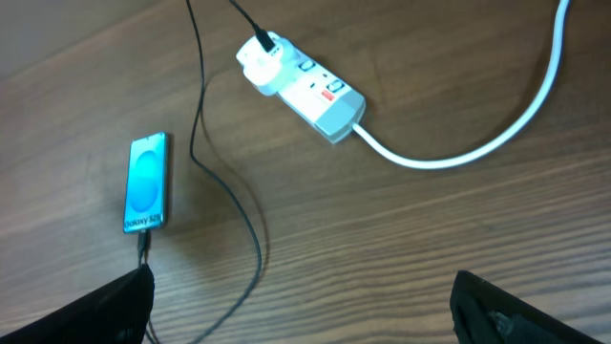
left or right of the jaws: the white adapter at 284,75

Left.

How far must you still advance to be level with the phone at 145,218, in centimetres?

Approx. 28.6 centimetres.

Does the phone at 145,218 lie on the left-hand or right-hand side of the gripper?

Left.

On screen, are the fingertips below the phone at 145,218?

Yes.

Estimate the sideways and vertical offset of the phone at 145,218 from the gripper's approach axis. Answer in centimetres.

Left: 21.8 centimetres and down: 16.4 centimetres.

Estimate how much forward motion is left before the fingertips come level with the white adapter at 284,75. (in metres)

Approx. 0.333 metres.

